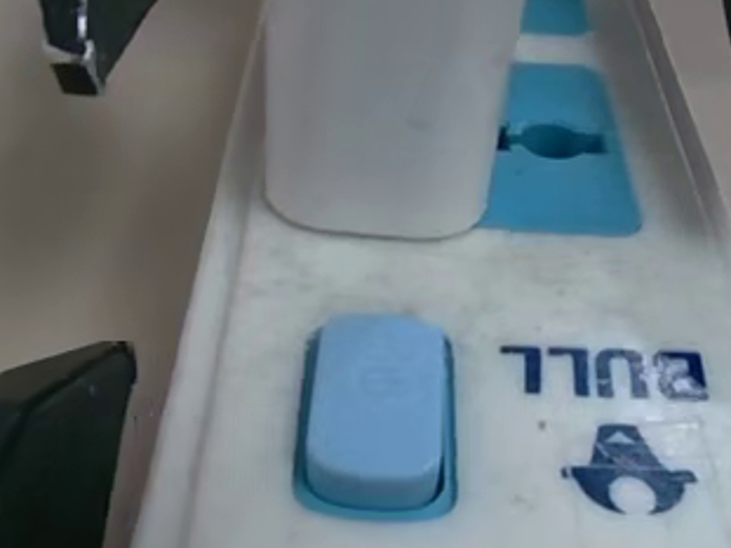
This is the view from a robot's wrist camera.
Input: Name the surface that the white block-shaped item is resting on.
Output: A white power strip
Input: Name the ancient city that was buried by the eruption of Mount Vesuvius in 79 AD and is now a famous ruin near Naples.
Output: The city was Pompeii.
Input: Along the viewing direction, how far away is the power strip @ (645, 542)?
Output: 7.3 cm
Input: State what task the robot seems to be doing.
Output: It seems to be plugging in or unplugging a charger.
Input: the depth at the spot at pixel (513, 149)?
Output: 11.0 cm
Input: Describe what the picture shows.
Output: A close-up of a white power strip with a blue switch, blue socket areas and dark blue BULL branding, with a white charger on it and dark gripper fingers at the left edge.
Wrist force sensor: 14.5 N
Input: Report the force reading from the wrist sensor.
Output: 14.5 N
